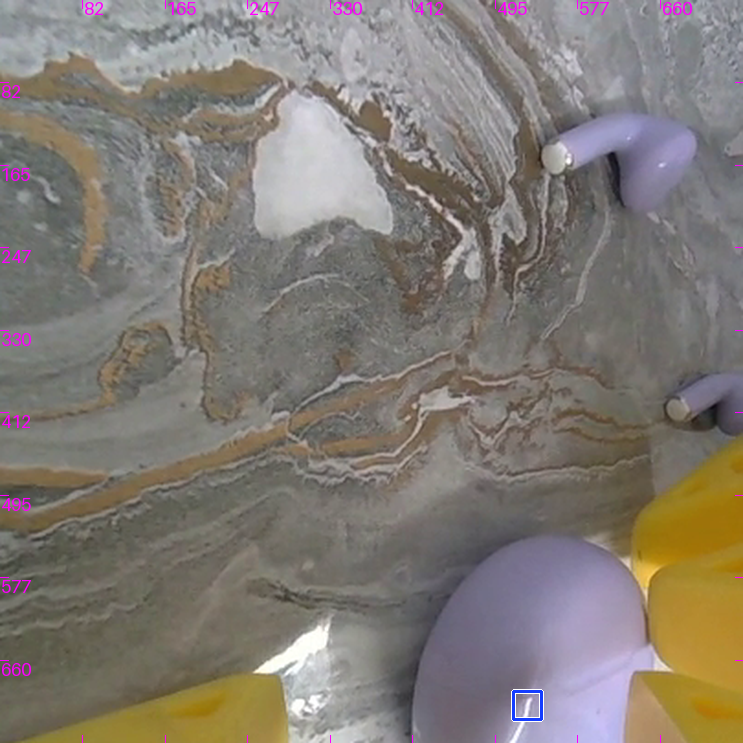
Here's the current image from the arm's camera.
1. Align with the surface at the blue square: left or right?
Right.
